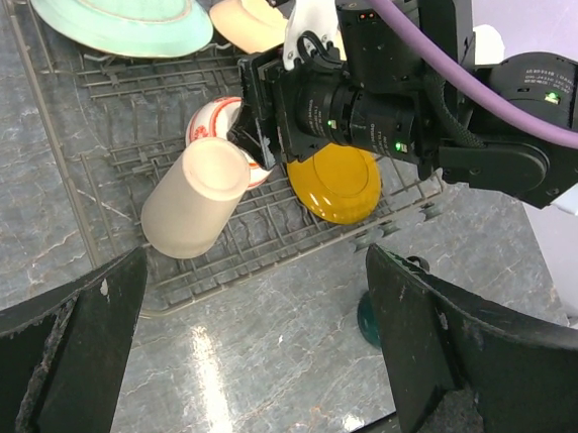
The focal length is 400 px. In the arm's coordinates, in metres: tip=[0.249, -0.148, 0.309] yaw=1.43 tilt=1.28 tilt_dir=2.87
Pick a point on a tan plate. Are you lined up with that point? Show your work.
Tan plate: at (247, 19)
Going straight down, the gripper lands at: (142, 321)
Offset right in the picture ~ 0.076 m
Offset up in the picture ~ 0.350 m
Picture right, in the arm's axes = (cos(yaw), sin(yaw)) = (cos(1.43), sin(1.43)) = (0.140, 0.990)
Picture up, in the arm's axes = (-sin(yaw), cos(yaw)) = (-0.990, 0.140)
Move = offset right * picture right + offset up * picture up = 0.076 * (0.140, 0.990) + 0.350 * (-0.990, 0.140) = (-0.336, 0.124) m
Target = tip + move = (0.249, -0.148) + (-0.336, 0.124) = (-0.087, -0.024) m
Length of the move = sqrt((-0.336)**2 + 0.124**2) = 0.358 m
Lined up (within 0.02 m)? 0.358 >= 0.02, so no
